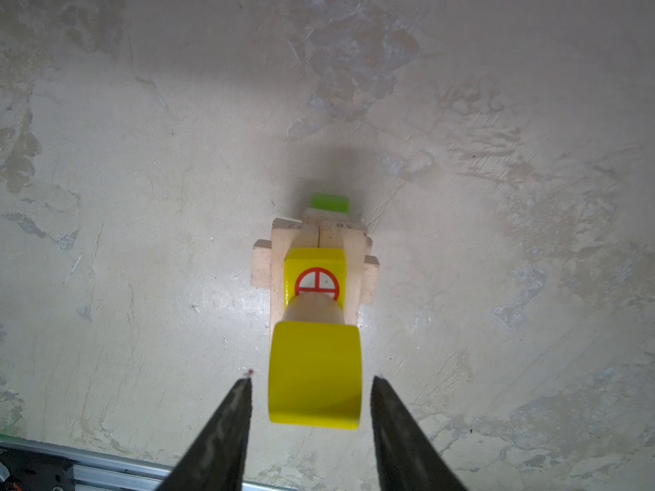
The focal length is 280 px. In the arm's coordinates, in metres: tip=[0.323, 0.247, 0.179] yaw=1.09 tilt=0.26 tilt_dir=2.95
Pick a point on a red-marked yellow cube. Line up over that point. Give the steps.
Red-marked yellow cube: at (315, 276)
Where the gripper would land: (309, 400)
Error right in the image: about 0.000 m
Error up in the image: about 0.027 m
Image right, in the arm's axes = (cos(yaw), sin(yaw)) = (cos(1.09), sin(1.09)) = (0.462, 0.887)
Image up, in the arm's axes = (-sin(yaw), cos(yaw)) = (-0.887, 0.462)
Move = error right * image right + error up * image up = 0.000 * (0.462, 0.887) + 0.027 * (-0.887, 0.462) = (-0.024, 0.012) m
New position = tip + move = (0.323, 0.247) + (-0.024, 0.012) = (0.299, 0.259) m
Distance to move = sqrt((-0.024)^2 + 0.012^2) = 0.027 m
Lined up before moving (within 0.02 m)? 0.027 >= 0.02, so no
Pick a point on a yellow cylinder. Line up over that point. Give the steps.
Yellow cylinder: at (315, 373)
Where the gripper would land: (309, 400)
Error right in the image: about 0.002 m
Error up in the image: about 0.013 m
Image right, in the arm's axes = (cos(yaw), sin(yaw)) = (cos(1.09), sin(1.09)) = (0.462, 0.887)
Image up, in the arm's axes = (-sin(yaw), cos(yaw)) = (-0.887, 0.462)
Move = error right * image right + error up * image up = 0.002 * (0.462, 0.887) + 0.013 * (-0.887, 0.462) = (-0.011, 0.008) m
New position = tip + move = (0.323, 0.247) + (-0.011, 0.008) = (0.312, 0.255) m
Distance to move = sqrt((-0.011)^2 + 0.008^2) = 0.014 m
Lined up before moving (within 0.02 m)? 0.014 < 0.02, so yes
